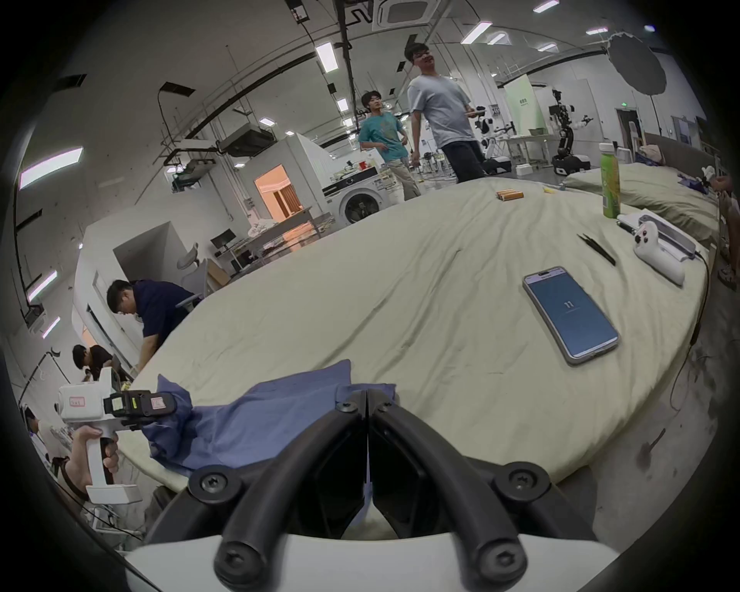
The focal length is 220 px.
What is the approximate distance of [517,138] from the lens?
123.66 inches

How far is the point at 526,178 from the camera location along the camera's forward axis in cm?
277.6

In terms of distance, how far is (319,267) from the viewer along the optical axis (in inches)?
27.24

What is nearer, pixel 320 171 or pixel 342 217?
pixel 342 217

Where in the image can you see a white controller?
[656,255]

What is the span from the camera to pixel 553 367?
0.518 feet

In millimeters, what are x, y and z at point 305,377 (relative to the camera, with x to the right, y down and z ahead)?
(-93, 115, 291)

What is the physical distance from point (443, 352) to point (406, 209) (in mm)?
786

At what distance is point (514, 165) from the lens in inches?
143.45

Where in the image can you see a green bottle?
[611,184]

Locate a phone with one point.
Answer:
[570,314]

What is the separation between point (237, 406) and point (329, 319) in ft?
0.730

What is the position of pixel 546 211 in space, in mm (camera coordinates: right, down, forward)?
(449, -218, 411)

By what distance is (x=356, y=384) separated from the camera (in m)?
0.245

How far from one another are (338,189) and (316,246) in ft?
4.182

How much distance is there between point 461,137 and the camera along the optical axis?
1208mm

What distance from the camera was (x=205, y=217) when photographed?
492.4 centimetres

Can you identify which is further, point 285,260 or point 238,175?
point 238,175

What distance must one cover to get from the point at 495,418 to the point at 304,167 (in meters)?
7.348
